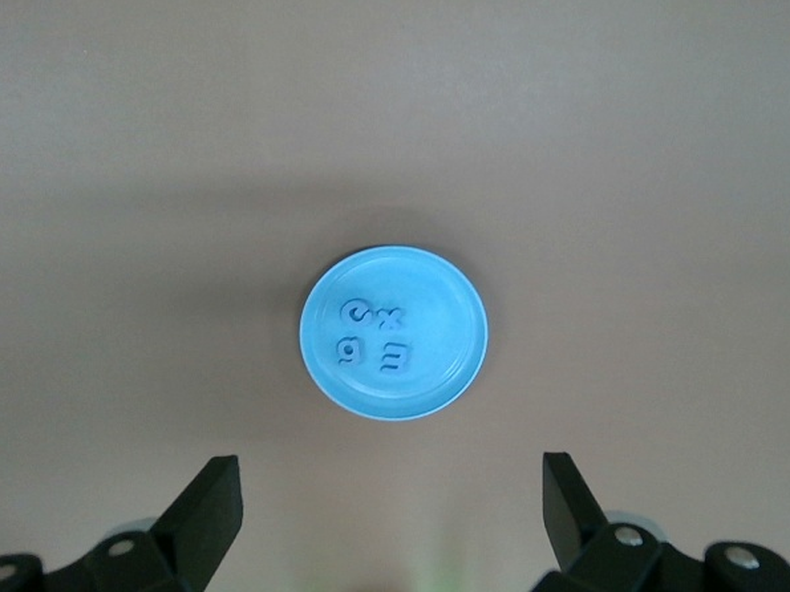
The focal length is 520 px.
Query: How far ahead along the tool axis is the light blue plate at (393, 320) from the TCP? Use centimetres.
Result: 39.2 cm
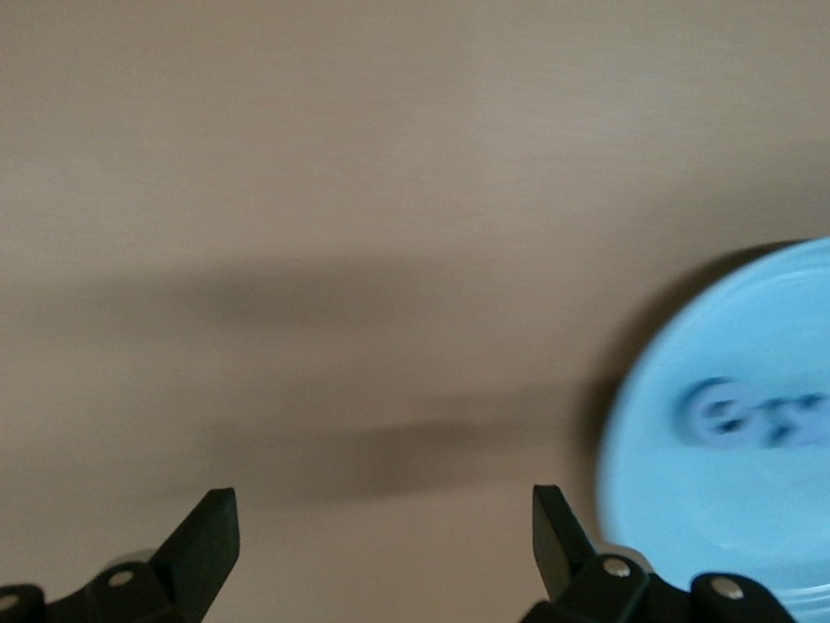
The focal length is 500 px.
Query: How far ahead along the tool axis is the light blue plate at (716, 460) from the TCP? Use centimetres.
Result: 6.4 cm
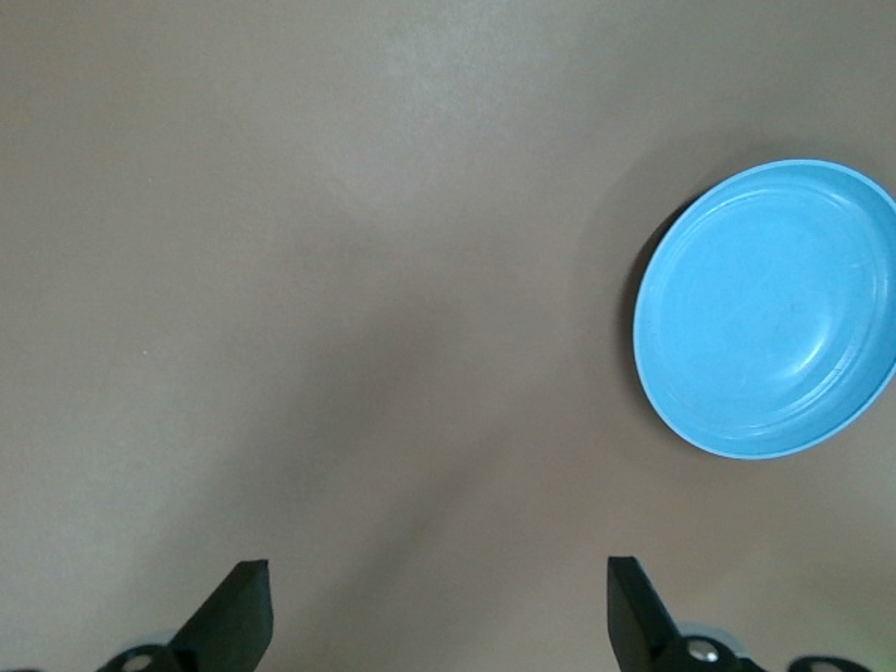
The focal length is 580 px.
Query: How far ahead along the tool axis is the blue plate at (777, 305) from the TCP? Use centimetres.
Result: 23.5 cm
